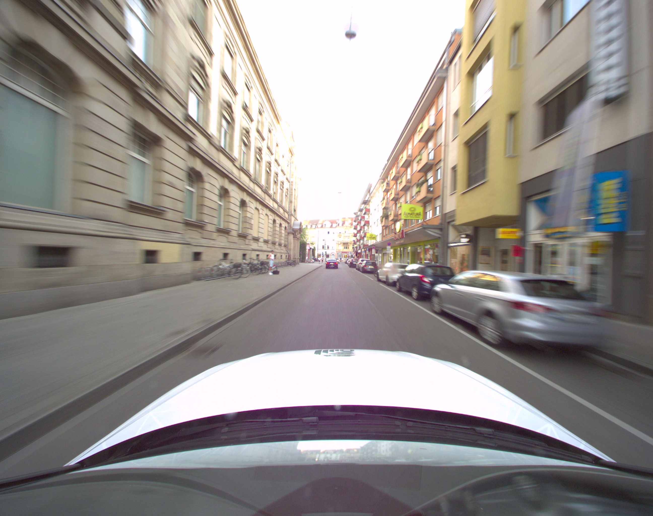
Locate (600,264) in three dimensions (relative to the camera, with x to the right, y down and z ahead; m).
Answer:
(8.14, 0.25, 7.37)

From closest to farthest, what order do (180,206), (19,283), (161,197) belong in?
(19,283) < (161,197) < (180,206)

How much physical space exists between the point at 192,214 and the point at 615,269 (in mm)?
17201

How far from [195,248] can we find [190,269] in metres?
1.86

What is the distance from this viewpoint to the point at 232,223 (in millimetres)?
17669

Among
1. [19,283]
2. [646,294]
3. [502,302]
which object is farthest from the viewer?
[646,294]

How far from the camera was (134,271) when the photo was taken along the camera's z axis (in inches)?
304

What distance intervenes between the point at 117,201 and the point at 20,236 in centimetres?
269

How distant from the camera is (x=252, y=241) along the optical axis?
72.0 ft

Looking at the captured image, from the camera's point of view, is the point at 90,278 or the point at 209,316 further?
the point at 90,278

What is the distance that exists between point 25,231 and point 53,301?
1576mm

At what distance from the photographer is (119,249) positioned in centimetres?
713

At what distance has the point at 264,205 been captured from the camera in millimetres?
24935

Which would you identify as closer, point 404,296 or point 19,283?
point 19,283

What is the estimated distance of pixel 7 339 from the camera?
3.71m

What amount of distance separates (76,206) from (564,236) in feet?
48.9

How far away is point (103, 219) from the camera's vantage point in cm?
694

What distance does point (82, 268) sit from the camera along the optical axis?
20.1 ft

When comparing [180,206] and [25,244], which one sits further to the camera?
[180,206]

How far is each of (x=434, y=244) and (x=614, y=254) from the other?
1592 cm

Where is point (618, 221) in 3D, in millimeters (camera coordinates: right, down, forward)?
(7752, -941, 6583)

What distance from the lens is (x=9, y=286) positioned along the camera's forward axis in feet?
15.5

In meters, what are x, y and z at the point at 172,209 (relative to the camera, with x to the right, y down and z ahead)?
(-6.59, -1.92, 10.15)
